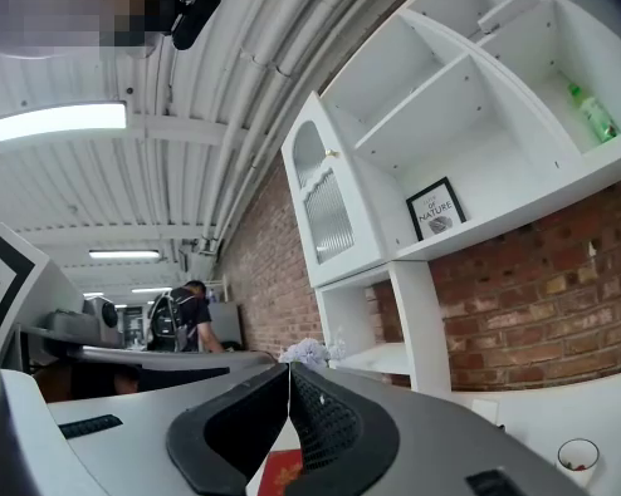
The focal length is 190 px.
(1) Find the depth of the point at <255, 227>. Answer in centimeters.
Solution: 192
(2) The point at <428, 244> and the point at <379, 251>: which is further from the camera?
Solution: point at <379, 251>
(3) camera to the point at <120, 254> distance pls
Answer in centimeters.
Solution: 214
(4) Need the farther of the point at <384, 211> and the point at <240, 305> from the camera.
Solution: point at <240, 305>
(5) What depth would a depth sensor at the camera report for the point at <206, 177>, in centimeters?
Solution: 200
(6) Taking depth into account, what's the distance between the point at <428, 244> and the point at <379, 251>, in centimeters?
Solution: 10
